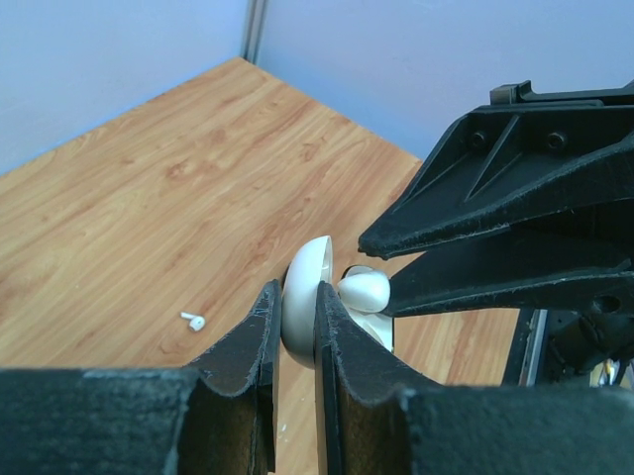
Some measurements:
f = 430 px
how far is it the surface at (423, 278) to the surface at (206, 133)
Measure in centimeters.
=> 63.9
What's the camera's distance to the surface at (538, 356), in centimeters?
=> 61.0
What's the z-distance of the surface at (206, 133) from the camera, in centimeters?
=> 72.6
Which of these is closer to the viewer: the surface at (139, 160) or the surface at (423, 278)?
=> surface at (423, 278)
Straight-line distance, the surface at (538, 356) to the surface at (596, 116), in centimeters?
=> 55.5
